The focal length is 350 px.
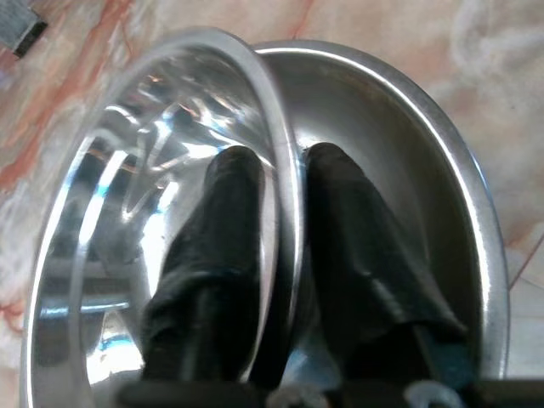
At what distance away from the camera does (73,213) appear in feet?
0.55

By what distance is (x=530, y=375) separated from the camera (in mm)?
97

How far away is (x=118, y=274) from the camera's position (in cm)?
16.8

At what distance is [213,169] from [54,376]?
0.434 ft

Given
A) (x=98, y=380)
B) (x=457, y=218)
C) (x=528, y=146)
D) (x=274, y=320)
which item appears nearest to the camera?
(x=274, y=320)

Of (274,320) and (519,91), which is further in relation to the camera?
(519,91)

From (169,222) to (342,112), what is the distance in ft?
0.30

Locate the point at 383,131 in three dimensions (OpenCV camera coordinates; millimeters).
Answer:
(40, -24, 123)

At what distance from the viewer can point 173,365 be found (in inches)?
2.59

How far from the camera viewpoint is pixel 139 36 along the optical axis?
1.003ft

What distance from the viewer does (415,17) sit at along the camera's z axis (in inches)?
6.19

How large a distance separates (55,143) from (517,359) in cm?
36.4

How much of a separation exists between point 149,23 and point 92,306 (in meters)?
0.25

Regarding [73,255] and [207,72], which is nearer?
[207,72]

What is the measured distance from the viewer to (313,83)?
138 millimetres

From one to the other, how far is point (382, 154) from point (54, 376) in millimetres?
164

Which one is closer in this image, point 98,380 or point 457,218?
point 457,218

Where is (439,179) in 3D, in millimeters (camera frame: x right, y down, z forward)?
(48, -6, 98)

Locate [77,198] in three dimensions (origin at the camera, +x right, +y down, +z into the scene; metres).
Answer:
(-0.095, -0.001, 0.169)

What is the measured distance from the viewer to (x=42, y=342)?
0.15m

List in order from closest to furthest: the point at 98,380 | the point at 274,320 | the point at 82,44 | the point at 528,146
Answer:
1. the point at 274,320
2. the point at 528,146
3. the point at 98,380
4. the point at 82,44

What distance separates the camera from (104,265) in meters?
0.17

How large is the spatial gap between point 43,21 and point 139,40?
28.5cm
